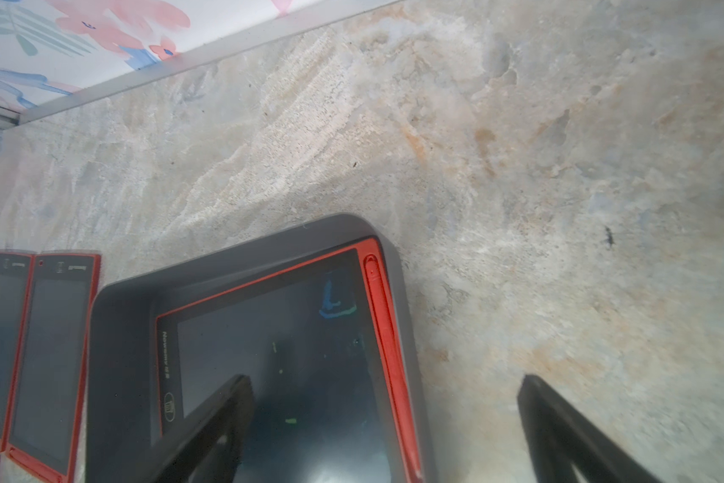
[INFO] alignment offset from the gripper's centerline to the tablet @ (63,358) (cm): left by 35.5 / down by 16.9
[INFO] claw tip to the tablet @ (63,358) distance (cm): 42.2
